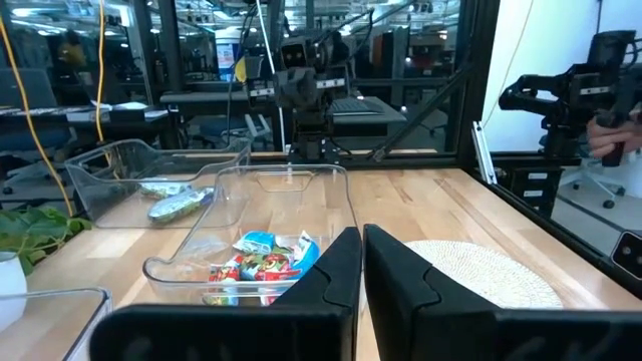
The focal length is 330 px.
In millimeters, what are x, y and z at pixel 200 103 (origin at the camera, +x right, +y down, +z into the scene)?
(-404, -262, 1055)

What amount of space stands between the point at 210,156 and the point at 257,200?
24.1 centimetres

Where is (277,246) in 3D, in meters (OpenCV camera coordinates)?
(-0.059, 0.078, 0.411)

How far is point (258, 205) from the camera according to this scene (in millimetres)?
546

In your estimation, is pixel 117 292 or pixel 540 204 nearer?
pixel 117 292

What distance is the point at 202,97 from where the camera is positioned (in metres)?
1.064

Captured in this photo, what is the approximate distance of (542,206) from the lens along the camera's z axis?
2.646 ft

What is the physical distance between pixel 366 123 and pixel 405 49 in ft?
6.340

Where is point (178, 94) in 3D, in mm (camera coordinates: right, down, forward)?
(-490, -301, 1085)

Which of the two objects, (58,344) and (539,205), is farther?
(539,205)

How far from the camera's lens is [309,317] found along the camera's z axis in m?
0.035

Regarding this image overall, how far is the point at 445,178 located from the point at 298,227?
378 millimetres

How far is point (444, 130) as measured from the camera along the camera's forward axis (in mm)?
815

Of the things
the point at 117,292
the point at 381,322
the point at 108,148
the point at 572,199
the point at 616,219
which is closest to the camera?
the point at 381,322

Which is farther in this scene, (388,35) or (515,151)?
(388,35)

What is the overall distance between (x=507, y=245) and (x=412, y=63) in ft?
8.382

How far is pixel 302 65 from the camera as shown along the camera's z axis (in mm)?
568

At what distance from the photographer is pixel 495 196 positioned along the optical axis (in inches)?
24.33

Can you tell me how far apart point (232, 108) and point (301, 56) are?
581 mm

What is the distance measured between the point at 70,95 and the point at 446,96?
299.1 centimetres

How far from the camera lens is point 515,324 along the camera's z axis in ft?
0.111

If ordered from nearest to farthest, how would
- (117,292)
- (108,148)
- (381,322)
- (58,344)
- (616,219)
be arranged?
(381,322) < (58,344) < (117,292) < (108,148) < (616,219)

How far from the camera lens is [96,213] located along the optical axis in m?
0.506
